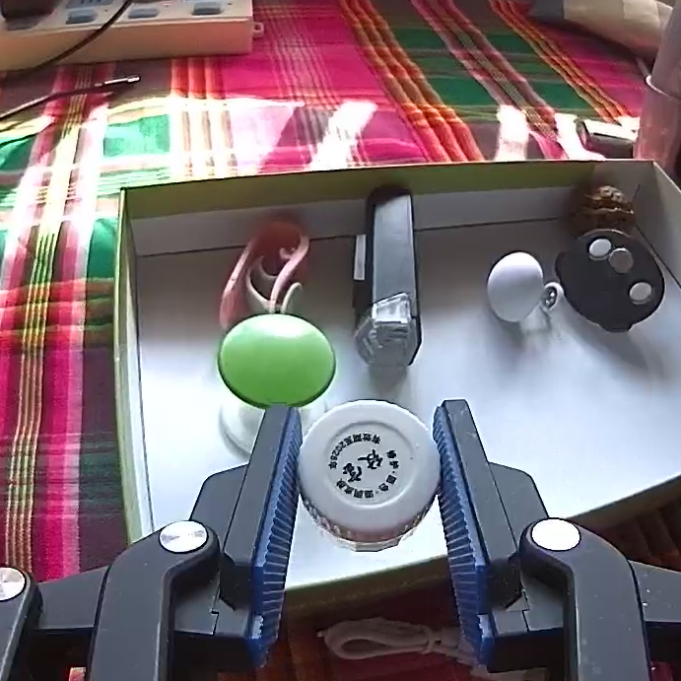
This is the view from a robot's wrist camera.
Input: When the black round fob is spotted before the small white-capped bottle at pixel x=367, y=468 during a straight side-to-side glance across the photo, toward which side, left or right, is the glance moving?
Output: left
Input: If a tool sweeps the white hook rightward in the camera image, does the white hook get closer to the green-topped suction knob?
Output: no
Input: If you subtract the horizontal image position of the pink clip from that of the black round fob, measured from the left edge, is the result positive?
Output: yes
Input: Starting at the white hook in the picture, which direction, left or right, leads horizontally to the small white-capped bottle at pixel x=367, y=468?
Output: left
